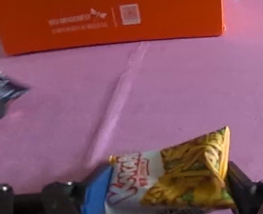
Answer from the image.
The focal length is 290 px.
I need to know which of the yellow noodle snack packet near (182, 174) and the open orange box near (106, 8) is farther from the camera.
open orange box
Is the surface at (231, 0) at a shallower depth than the surface at (55, 30)? True or false?
false
Find the depth of the surface at (38, 154). Report lengths in m. Digits only.
0.211
The surface at (143, 162) is less than 0.07 m from camera, true? True or false?
false
